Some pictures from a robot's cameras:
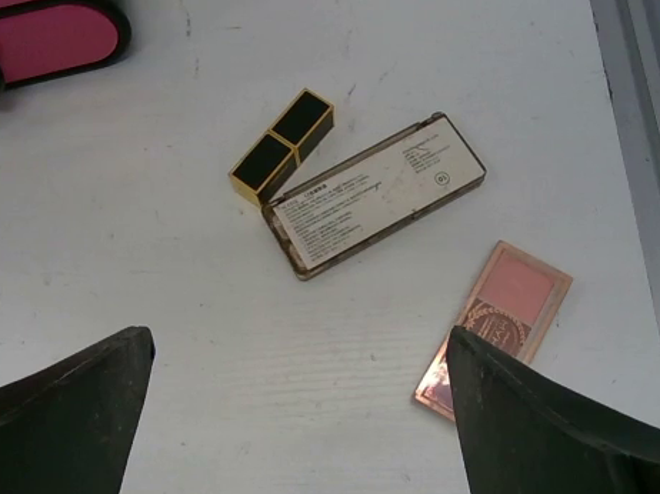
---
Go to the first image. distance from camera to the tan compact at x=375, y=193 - 33.5 cm
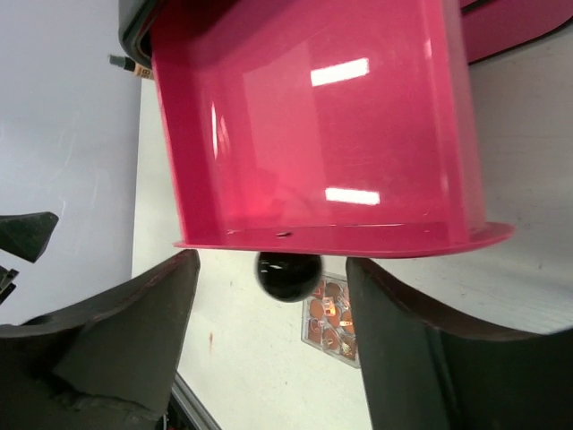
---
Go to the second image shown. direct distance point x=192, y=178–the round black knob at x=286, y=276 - 9.9 cm
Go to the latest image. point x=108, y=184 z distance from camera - 78.6 cm
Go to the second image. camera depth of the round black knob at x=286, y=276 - 15.9 cm
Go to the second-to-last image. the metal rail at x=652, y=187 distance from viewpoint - 34.8 cm
